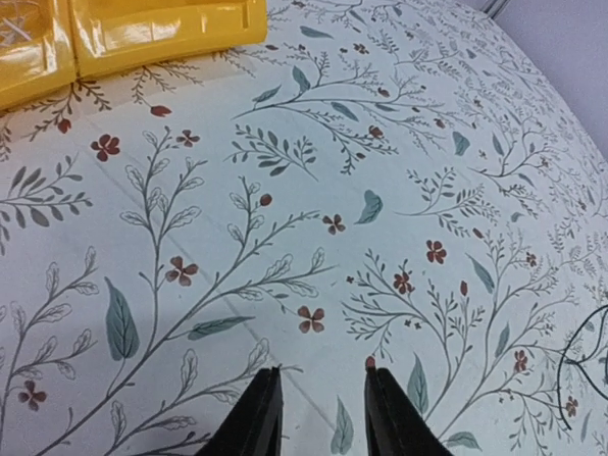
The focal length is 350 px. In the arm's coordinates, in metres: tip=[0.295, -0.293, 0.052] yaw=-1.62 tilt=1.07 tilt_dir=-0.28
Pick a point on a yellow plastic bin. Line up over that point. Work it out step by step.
Yellow plastic bin: at (137, 14)
Where the gripper would land: (278, 389)
Offset right in the picture ≈ -0.107 m
Offset up in the picture ≈ 0.160 m
Picture right, in the arm's axes = (cos(yaw), sin(yaw)) = (cos(-1.62), sin(-1.62)) = (-0.049, -0.999)
Picture up, in the arm's axes = (-sin(yaw), cos(yaw)) = (0.999, -0.049)
Move = offset right × picture right + offset up × picture up = -0.107 × (-0.049, -0.999) + 0.160 × (0.999, -0.049) = (0.165, 0.099) m
New position = tip + move = (0.295, -0.293) + (0.165, 0.099) = (0.460, -0.194) m
Length of the move = √(0.165² + 0.099²) = 0.192 m
Already lined up (within 0.02 m)? 0.192 ≥ 0.02, so no
